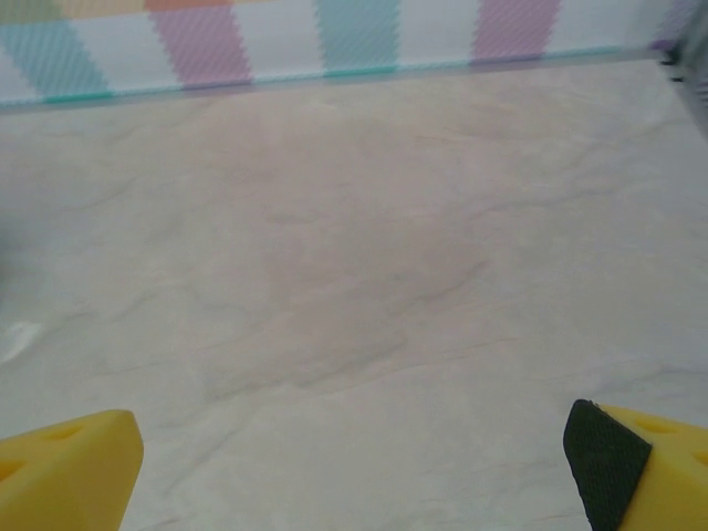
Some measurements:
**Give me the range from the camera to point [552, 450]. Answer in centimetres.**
~28.5 cm

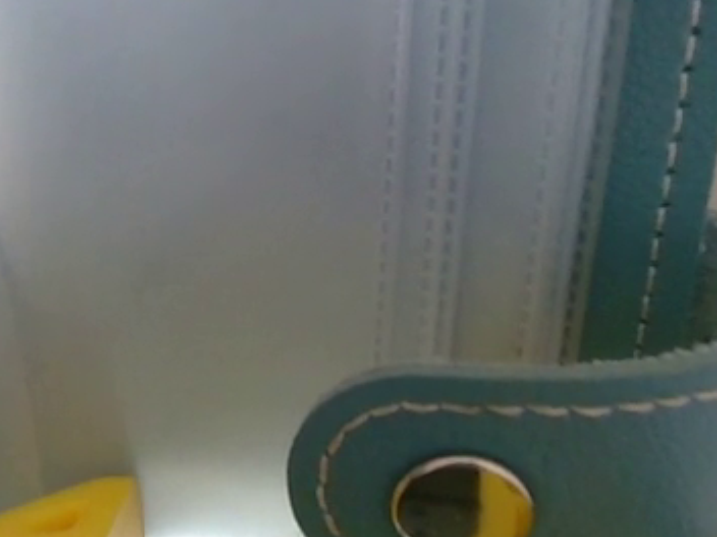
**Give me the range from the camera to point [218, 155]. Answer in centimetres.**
~7.5 cm

